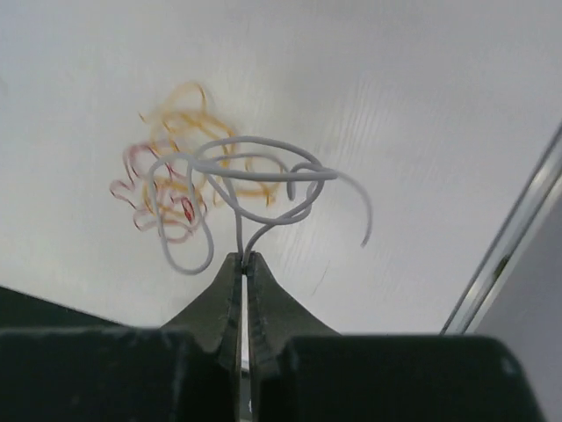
Question: Distance of pixel (146,40) from the lens? A rough figure will do.
Answer: 320 millimetres

Question: Assess if pixel (300,270) is at a larger distance from the camera than pixel (321,123).
Answer: yes

Question: At what distance from the camera does pixel (72,72) appear? A rough figure will do.
Answer: 331 millimetres

